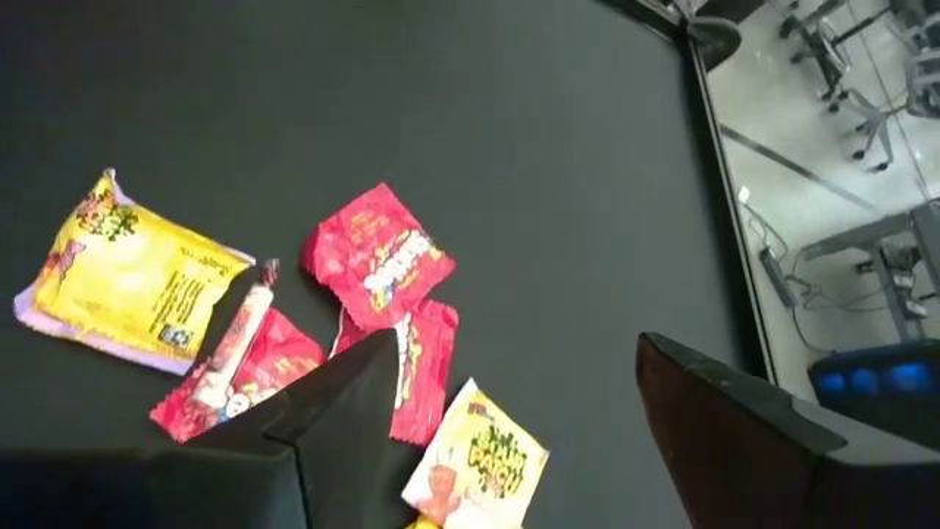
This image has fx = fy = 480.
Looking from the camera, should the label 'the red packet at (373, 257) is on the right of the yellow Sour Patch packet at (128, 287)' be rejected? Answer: no
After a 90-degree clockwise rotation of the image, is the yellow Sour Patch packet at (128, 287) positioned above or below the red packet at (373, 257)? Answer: above
